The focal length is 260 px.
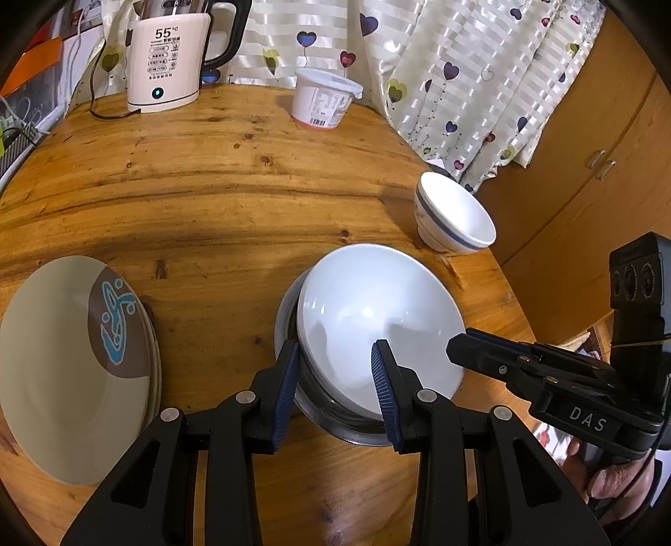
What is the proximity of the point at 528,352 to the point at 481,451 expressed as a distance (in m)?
0.107

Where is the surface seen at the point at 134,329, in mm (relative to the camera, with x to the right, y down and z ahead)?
(-114, 27, 114)

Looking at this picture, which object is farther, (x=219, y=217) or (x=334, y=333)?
(x=219, y=217)

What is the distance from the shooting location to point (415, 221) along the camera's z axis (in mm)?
318

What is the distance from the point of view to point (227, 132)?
297mm

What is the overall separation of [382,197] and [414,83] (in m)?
0.503

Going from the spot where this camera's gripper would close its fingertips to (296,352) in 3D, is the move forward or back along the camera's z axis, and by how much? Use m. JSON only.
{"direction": "back", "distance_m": 0.018}

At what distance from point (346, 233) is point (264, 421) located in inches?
8.40

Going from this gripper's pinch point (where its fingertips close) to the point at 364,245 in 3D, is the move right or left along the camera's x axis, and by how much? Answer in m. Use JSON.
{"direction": "right", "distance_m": 0.020}

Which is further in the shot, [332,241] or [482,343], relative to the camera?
[332,241]

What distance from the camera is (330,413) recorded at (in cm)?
12.2

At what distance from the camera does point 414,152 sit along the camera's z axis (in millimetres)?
475

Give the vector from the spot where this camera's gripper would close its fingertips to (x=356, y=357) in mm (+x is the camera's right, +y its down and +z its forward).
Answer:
(15, 13, 28)

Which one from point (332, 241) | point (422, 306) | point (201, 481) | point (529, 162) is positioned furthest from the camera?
point (529, 162)

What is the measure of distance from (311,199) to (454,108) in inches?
31.29

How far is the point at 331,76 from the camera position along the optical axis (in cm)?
35.3

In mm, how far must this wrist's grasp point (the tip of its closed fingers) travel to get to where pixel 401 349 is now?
66

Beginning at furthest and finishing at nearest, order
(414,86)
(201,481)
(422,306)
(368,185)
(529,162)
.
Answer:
(529,162)
(414,86)
(368,185)
(422,306)
(201,481)

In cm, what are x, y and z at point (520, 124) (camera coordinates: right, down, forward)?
(65.5, -54.9, 59.7)

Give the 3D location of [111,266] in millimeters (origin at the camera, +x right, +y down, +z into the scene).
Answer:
(-182, -12, 152)

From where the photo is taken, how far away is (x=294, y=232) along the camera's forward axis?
0.775ft

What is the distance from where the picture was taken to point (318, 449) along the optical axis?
14.4 cm

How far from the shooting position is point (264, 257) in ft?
0.690

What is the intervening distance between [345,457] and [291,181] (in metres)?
0.273

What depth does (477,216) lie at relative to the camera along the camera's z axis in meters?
0.291

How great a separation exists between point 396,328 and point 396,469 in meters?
0.109
